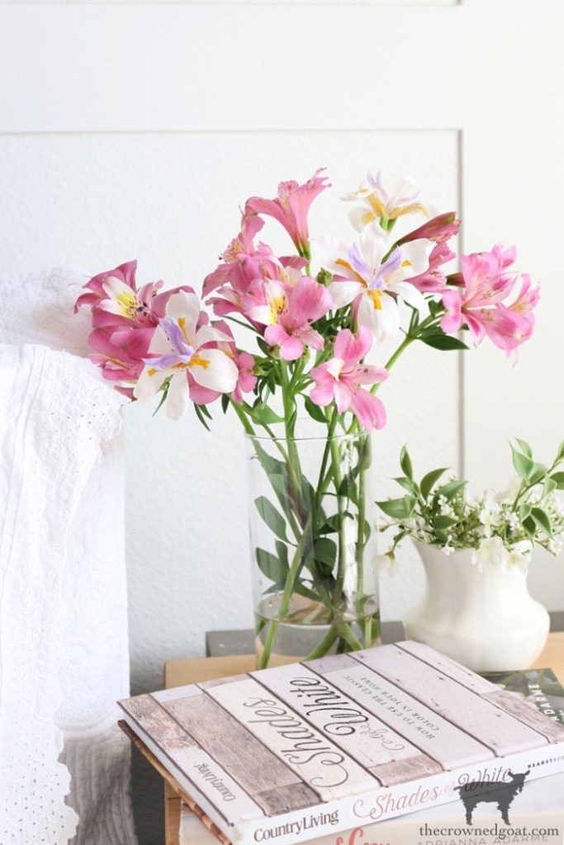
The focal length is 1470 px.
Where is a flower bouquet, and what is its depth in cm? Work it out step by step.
Location: (307, 377)
Edge pixels: (259, 661), (372, 174)
Apparent span = sqrt((372 - 259)^2 + (661 - 174)^2) = 500 px
Physical span ≈ 41.1 cm
Distance = focal length * physical span / apparent span = 1470 * 41.1 / 500 = 120.8 cm
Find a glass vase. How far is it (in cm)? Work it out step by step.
Location: (312, 547)
Edge pixels: (309, 436), (314, 657)
Apparent span = sqrt((314 - 309)^2 + (657 - 436)^2) = 221 px
Physical span ≈ 18.7 cm
Distance = focal length * physical span / apparent span = 1470 * 18.7 / 221 = 124.4 cm
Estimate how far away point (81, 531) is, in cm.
123.0
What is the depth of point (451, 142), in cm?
154.2
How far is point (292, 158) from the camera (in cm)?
152.2
